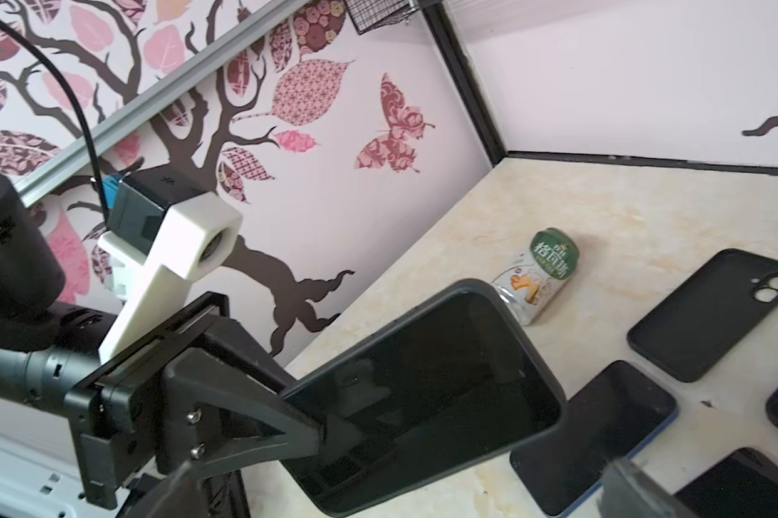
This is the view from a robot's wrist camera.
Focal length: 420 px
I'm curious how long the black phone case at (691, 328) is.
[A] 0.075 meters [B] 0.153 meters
B
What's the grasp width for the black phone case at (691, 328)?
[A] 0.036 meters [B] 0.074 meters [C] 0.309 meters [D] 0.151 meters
B
